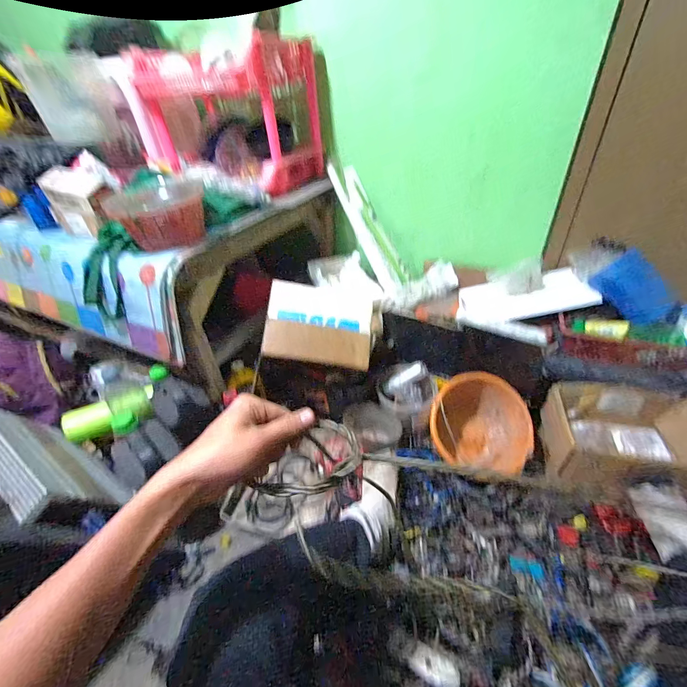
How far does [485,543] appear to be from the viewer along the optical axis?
70.2 cm

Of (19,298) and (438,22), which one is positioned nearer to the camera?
(438,22)

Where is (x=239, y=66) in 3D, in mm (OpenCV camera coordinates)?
(-245, -656, 795)

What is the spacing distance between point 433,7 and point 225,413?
3.380ft

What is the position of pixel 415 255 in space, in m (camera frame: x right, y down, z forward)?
(0.256, -0.314, 1.193)

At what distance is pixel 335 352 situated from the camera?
839 millimetres

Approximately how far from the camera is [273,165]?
924mm

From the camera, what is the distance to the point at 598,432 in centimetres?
86.4

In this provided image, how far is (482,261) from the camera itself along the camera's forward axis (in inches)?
41.87

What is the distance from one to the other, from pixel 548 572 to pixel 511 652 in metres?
0.177

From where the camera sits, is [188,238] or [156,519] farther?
[188,238]

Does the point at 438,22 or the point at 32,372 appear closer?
the point at 438,22

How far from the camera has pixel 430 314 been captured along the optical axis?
3.494 feet

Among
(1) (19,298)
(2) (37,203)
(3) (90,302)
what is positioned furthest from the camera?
(1) (19,298)

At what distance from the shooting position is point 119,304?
0.770 metres

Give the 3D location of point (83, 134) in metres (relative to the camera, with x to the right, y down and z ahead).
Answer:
(-0.751, -0.604, 0.968)

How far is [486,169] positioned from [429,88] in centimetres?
26.5

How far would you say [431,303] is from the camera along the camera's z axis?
108.2 centimetres

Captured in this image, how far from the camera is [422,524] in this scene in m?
0.745

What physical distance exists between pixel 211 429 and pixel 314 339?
53.1cm

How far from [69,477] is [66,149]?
0.843 metres

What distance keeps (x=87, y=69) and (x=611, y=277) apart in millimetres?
1480

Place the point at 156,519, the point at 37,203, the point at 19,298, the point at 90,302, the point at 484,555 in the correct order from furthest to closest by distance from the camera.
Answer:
the point at 19,298
the point at 37,203
the point at 90,302
the point at 484,555
the point at 156,519
